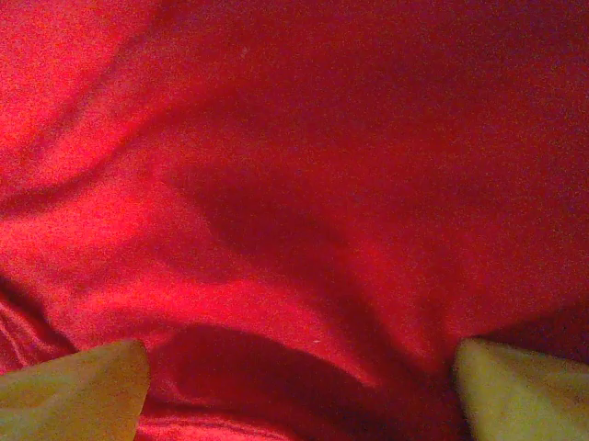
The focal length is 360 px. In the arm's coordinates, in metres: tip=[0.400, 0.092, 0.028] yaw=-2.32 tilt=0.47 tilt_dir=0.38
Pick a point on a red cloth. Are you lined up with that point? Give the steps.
Red cloth: at (297, 195)
Where the gripper would land: (312, 342)
Gap right in the picture ≈ -0.006 m
Gap up in the picture ≈ 0.040 m
Picture right, in the arm's axes = (cos(yaw), sin(yaw)) = (cos(-2.32), sin(-2.32)) = (-0.681, -0.732)
Picture up, in the arm's axes = (-sin(yaw), cos(yaw)) = (0.732, -0.681)
Move = gap right · picture right + gap up · picture up = -0.006 · (-0.681, -0.732) + 0.040 · (0.732, -0.681) = (0.033, -0.023) m
New position = tip + move = (0.400, 0.092) + (0.033, -0.023) = (0.433, 0.069) m
Length of the move = √(0.033² + (-0.023)²) = 0.040 m
Lined up (within 0.02 m)? 0.040 ≥ 0.02, so no
